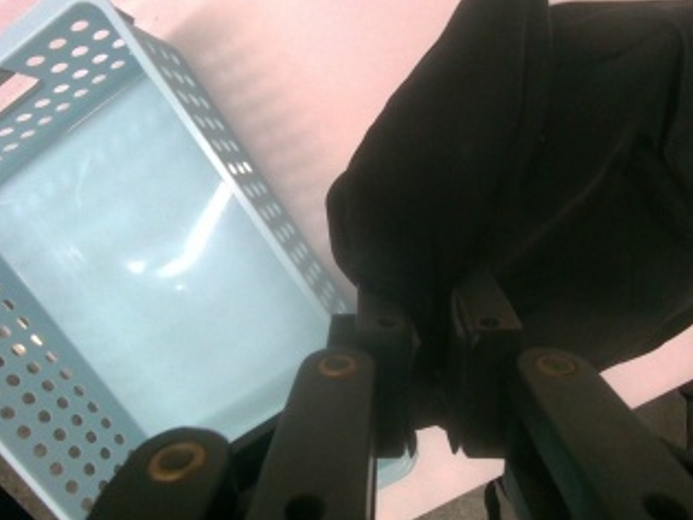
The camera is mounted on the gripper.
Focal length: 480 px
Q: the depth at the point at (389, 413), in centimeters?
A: 8.2 centimeters
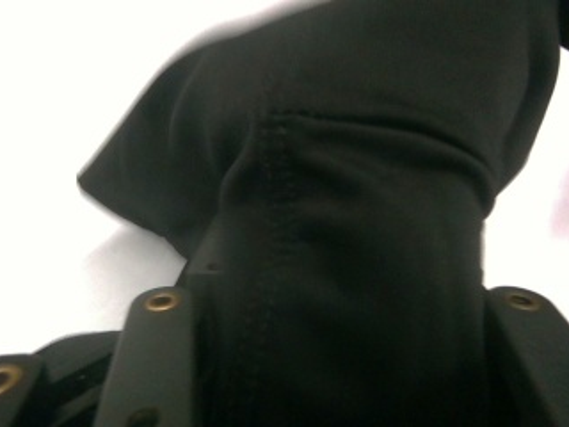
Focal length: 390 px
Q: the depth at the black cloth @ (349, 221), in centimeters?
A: 6.7 centimeters
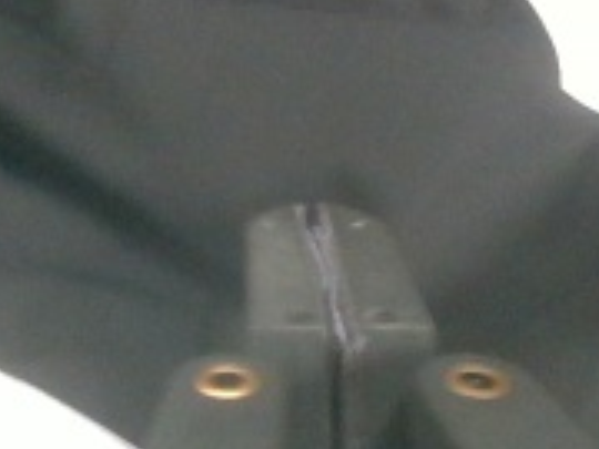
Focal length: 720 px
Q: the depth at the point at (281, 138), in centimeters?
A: 16.4 centimeters
